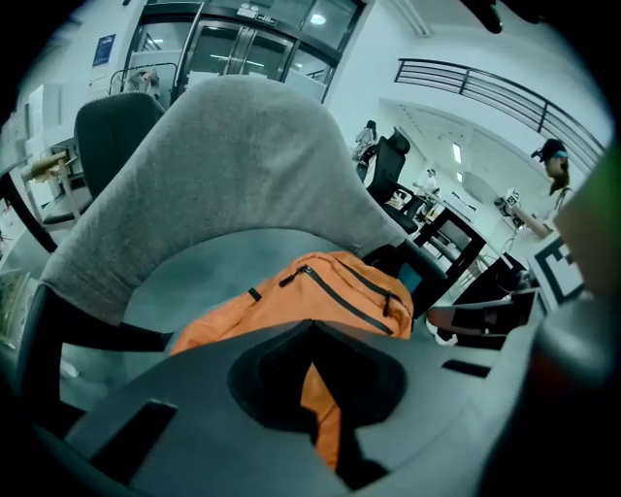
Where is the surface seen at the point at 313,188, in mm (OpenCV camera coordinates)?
(9, -116, 273)

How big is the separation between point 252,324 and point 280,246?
6.54 inches

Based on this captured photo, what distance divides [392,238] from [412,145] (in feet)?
19.741

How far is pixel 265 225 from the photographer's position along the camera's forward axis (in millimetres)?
288

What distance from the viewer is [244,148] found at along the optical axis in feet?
0.626

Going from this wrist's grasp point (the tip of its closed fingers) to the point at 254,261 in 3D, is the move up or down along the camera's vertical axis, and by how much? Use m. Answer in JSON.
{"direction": "up", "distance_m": 0.028}

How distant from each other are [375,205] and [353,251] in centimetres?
11.3

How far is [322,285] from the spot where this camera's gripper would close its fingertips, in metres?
0.118

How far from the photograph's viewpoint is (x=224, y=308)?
182mm

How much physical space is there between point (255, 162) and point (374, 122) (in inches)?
112.56

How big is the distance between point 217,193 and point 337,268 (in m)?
0.241

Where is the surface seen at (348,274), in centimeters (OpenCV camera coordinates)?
(7.4, 4.9, 27.0)

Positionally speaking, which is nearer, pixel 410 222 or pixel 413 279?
pixel 413 279

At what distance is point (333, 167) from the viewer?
0.837 ft

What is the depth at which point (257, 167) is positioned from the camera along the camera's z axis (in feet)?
0.719

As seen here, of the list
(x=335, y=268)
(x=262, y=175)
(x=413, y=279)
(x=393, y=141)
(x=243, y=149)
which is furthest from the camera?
(x=393, y=141)

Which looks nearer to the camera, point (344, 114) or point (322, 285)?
point (322, 285)

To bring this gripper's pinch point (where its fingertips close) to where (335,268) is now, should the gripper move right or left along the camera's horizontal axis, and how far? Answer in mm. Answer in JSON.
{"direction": "right", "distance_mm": 40}

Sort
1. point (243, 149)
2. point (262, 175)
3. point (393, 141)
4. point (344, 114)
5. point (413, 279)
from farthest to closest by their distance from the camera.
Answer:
point (344, 114) > point (393, 141) > point (413, 279) > point (262, 175) > point (243, 149)

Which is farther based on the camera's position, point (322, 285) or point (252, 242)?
point (252, 242)

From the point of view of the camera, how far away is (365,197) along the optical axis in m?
0.273

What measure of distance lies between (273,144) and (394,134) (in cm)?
142.0

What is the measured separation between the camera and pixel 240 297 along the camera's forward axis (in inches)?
7.93

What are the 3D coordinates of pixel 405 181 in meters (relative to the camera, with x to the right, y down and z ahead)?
(3.659, -2.580, 4.763)

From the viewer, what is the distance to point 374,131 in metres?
1.969

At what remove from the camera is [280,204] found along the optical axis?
10.86 inches

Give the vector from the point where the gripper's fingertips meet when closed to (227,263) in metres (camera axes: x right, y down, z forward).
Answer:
(-0.155, -0.026, 0.134)
